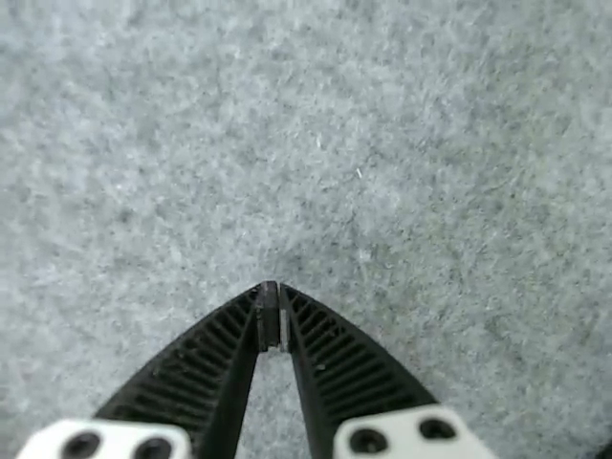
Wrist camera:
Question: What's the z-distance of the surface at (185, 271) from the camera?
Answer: about 11.9 cm

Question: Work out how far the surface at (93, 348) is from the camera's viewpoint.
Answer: about 12.0 cm

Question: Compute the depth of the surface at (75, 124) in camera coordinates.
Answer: about 11.0 cm

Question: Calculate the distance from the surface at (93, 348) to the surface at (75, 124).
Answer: about 6.0 cm

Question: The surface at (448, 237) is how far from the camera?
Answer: about 12.6 cm

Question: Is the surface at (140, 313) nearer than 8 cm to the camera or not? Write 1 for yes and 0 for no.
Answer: 0

